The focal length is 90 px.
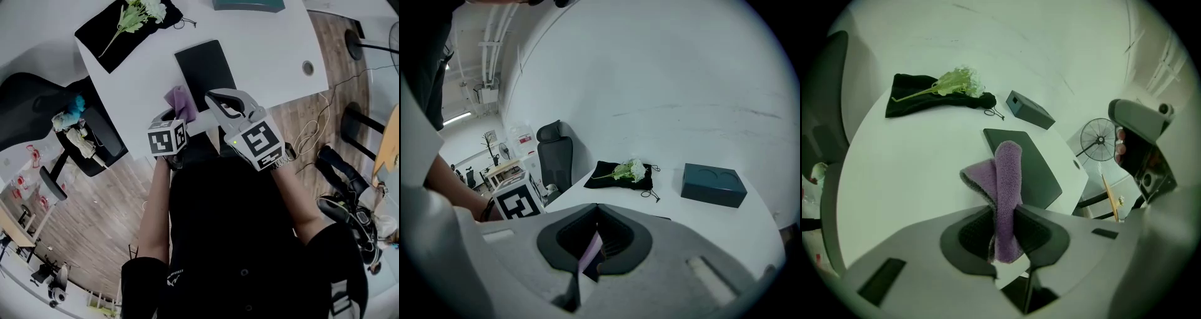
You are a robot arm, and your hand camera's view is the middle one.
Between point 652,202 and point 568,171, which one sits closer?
point 652,202

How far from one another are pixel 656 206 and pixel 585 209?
0.301 m

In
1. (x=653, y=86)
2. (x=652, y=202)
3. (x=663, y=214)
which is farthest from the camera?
(x=653, y=86)

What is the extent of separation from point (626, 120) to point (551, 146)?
0.665 meters

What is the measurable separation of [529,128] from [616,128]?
1.339 metres

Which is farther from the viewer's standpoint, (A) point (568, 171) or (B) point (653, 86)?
(A) point (568, 171)

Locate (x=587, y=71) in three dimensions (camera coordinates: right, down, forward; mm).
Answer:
(-67, -529, 454)

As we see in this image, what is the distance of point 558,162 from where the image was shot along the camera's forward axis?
0.779m

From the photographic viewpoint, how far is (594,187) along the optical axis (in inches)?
17.43

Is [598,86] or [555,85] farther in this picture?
[555,85]

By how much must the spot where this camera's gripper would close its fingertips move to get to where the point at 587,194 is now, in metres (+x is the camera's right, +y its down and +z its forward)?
(-0.043, 0.112, 0.306)

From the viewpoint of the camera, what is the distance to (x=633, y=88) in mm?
383

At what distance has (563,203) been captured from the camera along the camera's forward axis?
0.376m

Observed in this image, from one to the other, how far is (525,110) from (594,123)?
1.287m

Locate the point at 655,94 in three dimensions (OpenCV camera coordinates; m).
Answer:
(0.256, -0.290, 0.345)

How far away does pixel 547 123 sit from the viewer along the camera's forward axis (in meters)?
0.882

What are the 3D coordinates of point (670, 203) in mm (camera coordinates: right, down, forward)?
(247, 159, 260)

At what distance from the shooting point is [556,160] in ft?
2.575

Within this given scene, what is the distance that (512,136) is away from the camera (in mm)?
1050

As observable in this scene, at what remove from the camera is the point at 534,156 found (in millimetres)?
1219

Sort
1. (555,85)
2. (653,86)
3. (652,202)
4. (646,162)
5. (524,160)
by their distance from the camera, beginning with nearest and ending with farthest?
1. (652,202)
2. (653,86)
3. (646,162)
4. (555,85)
5. (524,160)

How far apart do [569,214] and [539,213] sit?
86mm

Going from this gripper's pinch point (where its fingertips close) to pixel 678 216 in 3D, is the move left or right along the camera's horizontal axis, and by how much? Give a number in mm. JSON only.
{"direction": "right", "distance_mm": 252}

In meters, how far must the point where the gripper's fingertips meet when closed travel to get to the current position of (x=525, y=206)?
0.106

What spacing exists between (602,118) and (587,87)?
0.225 meters

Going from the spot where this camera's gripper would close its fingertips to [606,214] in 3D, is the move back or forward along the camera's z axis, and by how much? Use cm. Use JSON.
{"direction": "back", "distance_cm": 2.4}

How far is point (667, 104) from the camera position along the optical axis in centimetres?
33.4
